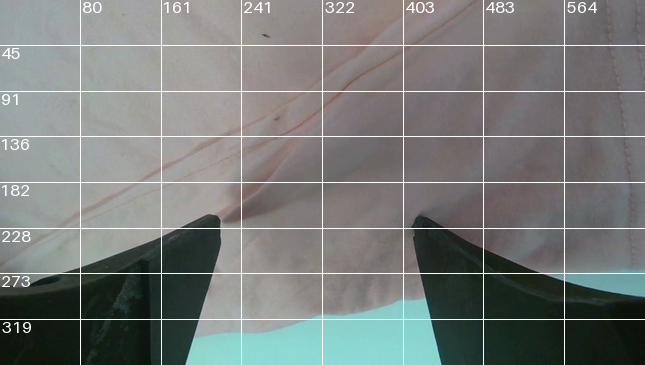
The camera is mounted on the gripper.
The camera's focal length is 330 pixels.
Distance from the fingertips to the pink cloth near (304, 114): 1.9 in.
